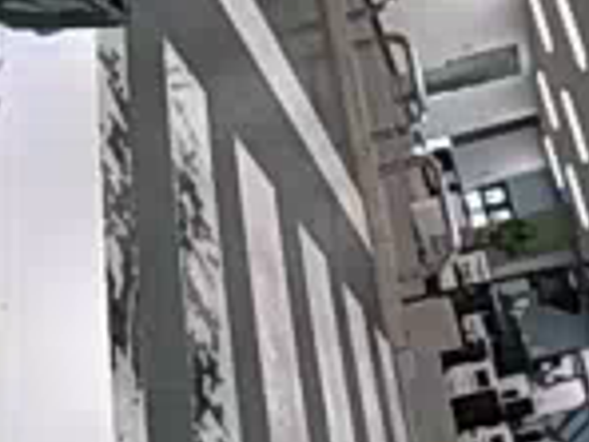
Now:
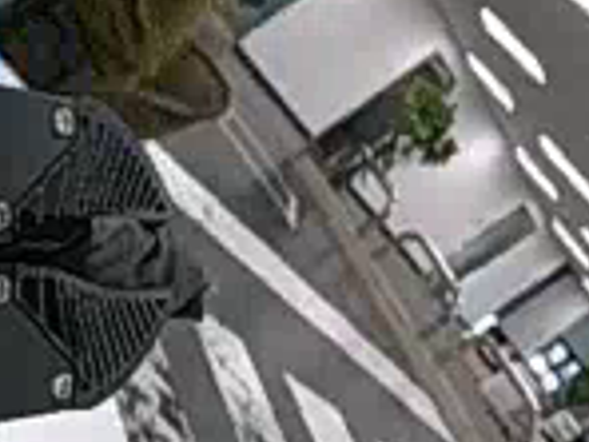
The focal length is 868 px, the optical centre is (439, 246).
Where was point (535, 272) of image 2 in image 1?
[502, 113]
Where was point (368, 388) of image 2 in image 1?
[308, 174]
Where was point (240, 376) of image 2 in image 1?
[192, 126]
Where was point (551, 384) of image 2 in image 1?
[478, 221]
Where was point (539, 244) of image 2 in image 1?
[516, 88]
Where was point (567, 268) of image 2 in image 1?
[534, 120]
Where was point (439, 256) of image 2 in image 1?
[418, 67]
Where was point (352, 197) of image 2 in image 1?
out of view
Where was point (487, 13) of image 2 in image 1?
out of view
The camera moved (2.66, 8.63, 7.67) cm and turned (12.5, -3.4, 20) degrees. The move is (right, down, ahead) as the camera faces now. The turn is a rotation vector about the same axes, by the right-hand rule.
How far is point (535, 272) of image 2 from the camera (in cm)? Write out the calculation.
Same point in image 1: (502, 113)
Lens distortion: small
With the camera's turn undone = (502, 113) rotated by (-12.5, 3.4, -20) degrees = (536, 277)
Shift in y = 277 - 272 = 5 px, too small to triangulate
Estimated depth ≈ 854.3 cm
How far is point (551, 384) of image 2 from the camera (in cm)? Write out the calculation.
Same point in image 1: (478, 221)
Lens distortion: small
With the camera's turn undone = (478, 221) rotated by (-12.5, 3.4, -20) degrees = (552, 387)
Shift in y = 387 - 384 = 3 px, too small to triangulate
Estimated depth ≈ 850.1 cm
